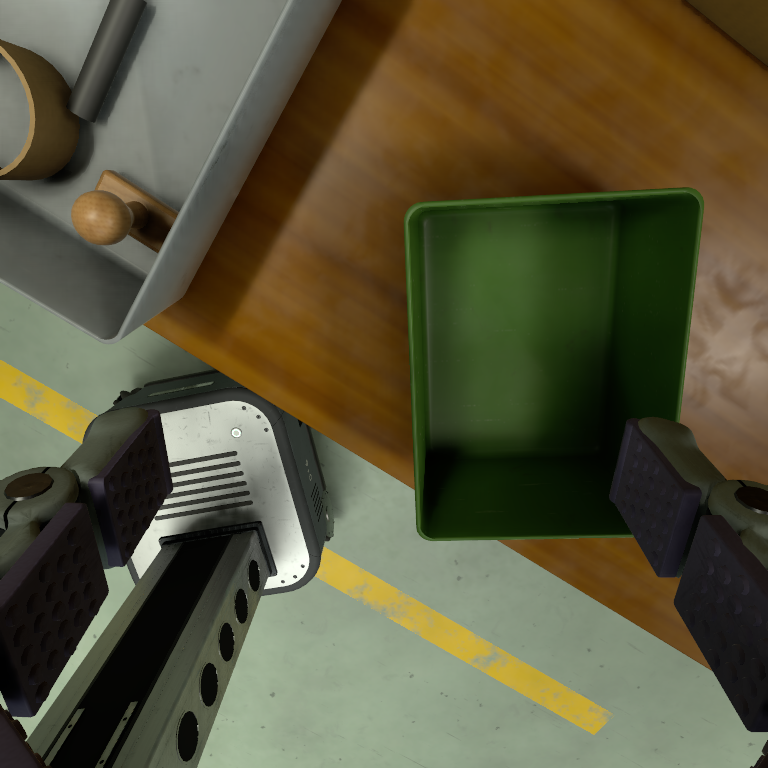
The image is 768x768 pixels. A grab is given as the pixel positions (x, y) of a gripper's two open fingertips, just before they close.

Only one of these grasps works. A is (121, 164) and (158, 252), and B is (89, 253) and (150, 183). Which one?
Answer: B

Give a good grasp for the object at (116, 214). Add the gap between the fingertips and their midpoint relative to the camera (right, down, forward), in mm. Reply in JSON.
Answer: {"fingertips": [[106, 172], [126, 258]], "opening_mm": 51, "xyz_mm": [-164, -103, 358]}

